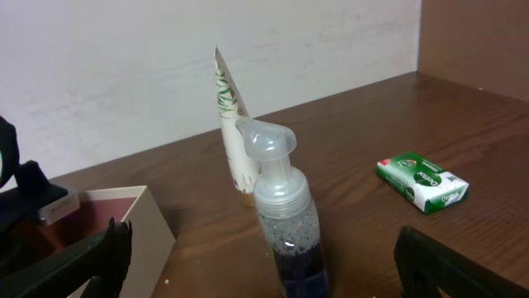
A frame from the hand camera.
<question>fingers to the green packet at 428,185 how far
In m, please. Digits only.</question>
<answer>0.277</answer>
